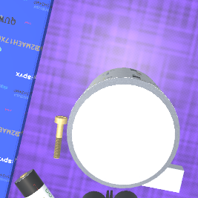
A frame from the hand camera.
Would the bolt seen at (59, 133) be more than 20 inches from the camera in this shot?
no
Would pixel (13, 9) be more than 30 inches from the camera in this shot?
no
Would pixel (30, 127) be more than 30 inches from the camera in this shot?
no
